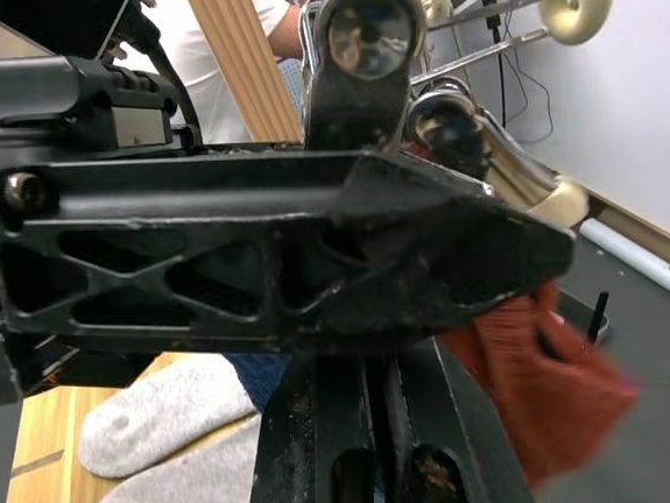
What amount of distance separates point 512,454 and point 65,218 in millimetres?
69

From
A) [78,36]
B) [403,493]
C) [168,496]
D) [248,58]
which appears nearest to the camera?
[403,493]

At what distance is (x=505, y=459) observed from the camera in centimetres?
6.0

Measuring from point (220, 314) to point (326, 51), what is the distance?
0.039 m

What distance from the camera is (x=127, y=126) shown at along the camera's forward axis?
9.0cm

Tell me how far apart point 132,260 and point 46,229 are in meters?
0.012

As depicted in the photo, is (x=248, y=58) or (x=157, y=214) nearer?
(x=157, y=214)

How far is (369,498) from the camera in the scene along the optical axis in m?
0.058

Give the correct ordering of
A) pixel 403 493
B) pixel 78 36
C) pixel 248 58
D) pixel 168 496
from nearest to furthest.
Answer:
pixel 403 493 < pixel 78 36 < pixel 168 496 < pixel 248 58

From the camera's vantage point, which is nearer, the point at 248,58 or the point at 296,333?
the point at 296,333

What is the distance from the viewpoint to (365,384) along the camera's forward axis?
0.068 m

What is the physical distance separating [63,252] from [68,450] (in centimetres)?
37.6

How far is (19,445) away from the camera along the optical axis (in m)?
0.370

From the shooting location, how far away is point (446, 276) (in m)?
0.061

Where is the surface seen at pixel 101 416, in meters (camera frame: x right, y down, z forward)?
(-0.186, 0.132, 0.351)

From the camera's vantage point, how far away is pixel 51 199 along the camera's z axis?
0.061 metres

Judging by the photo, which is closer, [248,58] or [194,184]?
[194,184]

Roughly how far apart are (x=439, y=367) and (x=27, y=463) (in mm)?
418

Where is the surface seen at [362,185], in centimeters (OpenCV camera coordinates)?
(0.4, -0.9, 6.0)

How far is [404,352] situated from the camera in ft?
0.238

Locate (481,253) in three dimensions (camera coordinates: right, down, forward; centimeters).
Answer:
(1.9, 0.0, 5.9)

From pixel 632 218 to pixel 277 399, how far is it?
1184 mm

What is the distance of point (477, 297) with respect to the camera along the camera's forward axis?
62 millimetres
